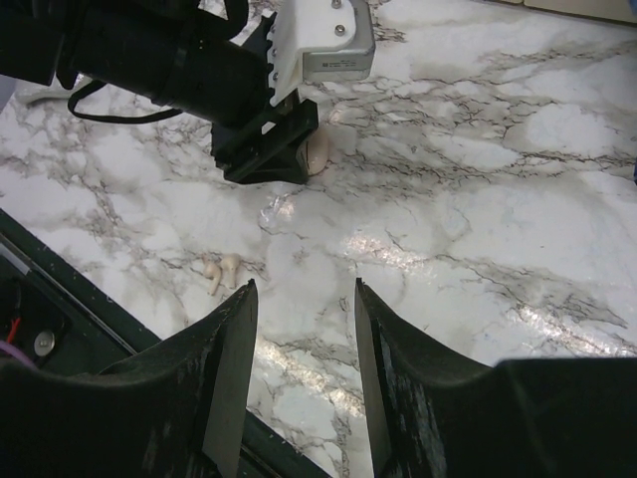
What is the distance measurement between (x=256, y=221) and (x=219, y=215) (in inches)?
1.77

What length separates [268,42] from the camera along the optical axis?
258 millimetres

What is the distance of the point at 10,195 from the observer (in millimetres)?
533

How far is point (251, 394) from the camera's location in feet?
1.14

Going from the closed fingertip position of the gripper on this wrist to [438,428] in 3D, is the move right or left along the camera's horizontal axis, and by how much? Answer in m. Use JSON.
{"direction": "right", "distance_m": 0.022}

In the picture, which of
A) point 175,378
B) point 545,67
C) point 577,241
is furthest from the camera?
point 545,67

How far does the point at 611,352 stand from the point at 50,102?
71.3 centimetres

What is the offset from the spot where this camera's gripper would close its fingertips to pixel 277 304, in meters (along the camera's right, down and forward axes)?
(-0.034, 0.038, 0.210)

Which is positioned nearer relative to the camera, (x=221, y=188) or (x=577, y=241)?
(x=577, y=241)

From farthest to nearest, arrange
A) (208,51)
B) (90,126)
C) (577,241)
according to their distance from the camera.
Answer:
1. (90,126)
2. (577,241)
3. (208,51)

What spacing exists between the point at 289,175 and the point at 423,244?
5.20 inches

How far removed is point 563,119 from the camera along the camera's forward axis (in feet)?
1.03

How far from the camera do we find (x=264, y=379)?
0.35 metres

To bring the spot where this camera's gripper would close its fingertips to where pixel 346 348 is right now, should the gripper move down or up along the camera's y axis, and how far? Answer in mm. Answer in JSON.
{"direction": "down", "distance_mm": 70}

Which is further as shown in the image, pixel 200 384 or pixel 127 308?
pixel 127 308

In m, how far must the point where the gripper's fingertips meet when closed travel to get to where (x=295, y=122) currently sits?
0.15

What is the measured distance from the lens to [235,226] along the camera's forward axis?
0.40 m

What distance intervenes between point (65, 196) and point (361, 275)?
40.3 centimetres

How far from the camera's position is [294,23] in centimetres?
22.0

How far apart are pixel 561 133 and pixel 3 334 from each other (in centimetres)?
61.5

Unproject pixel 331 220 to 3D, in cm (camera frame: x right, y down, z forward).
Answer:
(1.0, -1.9, 36.1)

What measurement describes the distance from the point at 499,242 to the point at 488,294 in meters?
0.04

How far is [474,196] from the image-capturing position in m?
0.32

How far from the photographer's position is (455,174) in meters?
0.33

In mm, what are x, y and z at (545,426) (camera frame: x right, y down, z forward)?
(18, 15, 31)

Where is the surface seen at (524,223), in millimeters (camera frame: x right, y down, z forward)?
(160, -14, 306)

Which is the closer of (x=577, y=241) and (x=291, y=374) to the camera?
(x=577, y=241)
